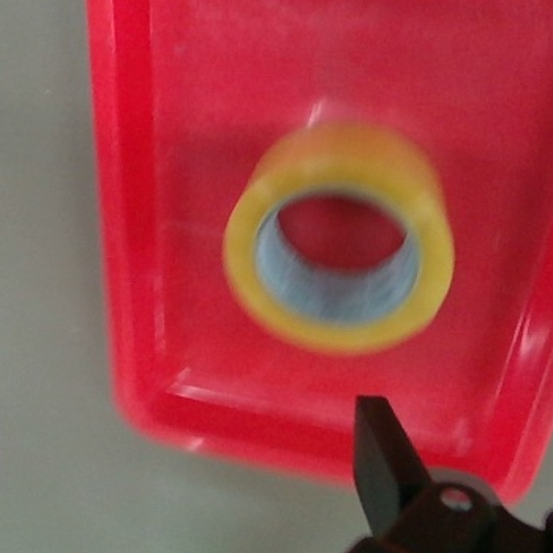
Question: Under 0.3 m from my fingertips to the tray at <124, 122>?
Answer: Yes

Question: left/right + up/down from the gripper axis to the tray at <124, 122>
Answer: 0.039 m left and 0.075 m up

